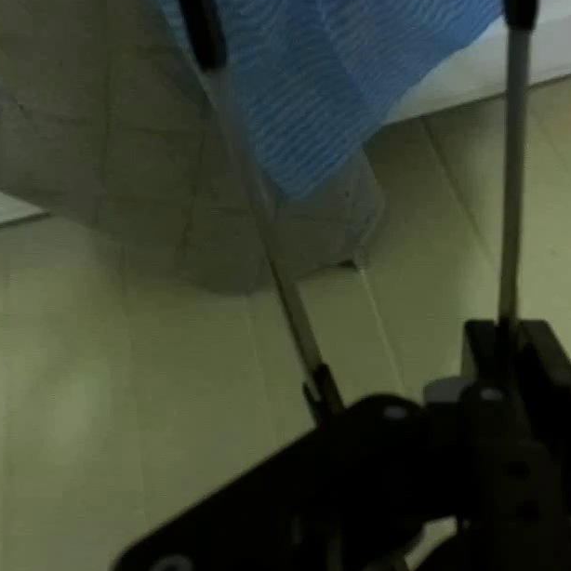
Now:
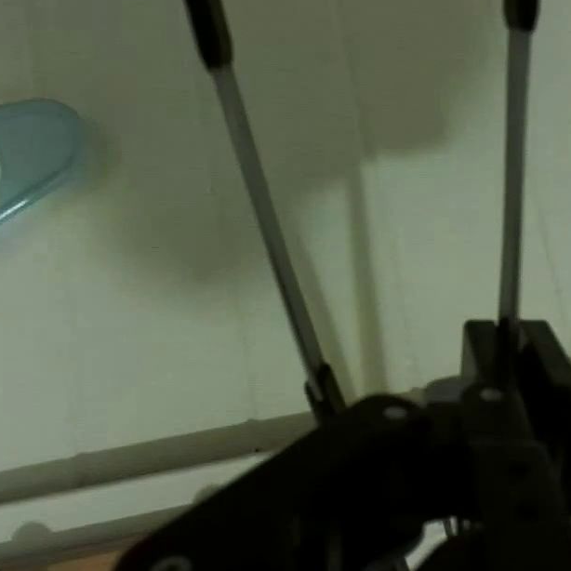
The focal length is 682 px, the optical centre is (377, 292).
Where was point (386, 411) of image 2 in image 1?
on the gripper
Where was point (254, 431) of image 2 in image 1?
out of view
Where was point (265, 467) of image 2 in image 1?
on the gripper
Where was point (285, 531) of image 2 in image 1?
on the gripper
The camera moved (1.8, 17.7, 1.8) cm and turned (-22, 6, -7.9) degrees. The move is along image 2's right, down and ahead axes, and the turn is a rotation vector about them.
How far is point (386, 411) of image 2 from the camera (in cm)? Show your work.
Same point in image 1: it moves with the camera, so can't triangulate
Estimated depth ~ 11.9 cm
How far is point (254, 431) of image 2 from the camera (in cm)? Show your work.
Same point in image 1: out of view, so can't triangulate
Estimated depth ~ 33.3 cm
